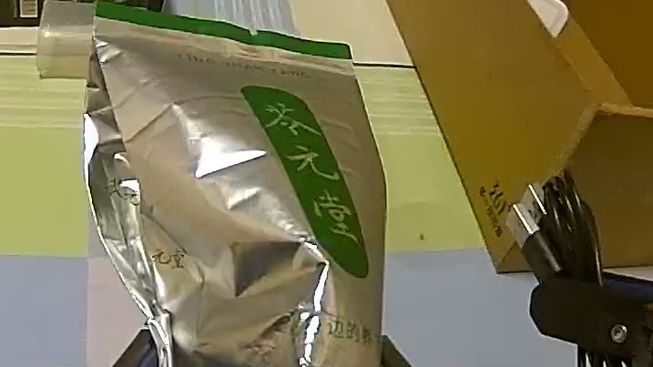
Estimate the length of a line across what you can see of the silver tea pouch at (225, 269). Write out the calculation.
True span ≈ 5.4 cm
Edges: (120, 274), (382, 263)
Span in the image = √((382 − 120)² + (274 − 263)²) = 262 px
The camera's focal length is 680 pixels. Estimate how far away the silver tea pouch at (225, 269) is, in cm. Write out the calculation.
Distance from the camera = focal length × true span ÷ span in the image = 680 × 5.4 ÷ 262 = 14.0 cm
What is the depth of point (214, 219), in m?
0.135
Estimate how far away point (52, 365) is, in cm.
29.8
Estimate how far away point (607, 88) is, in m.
0.547
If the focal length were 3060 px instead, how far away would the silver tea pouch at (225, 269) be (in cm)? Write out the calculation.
Distance from the camera = focal length × true span ÷ span in the image = 3060 × 5.4 ÷ 262 = 63.1 cm
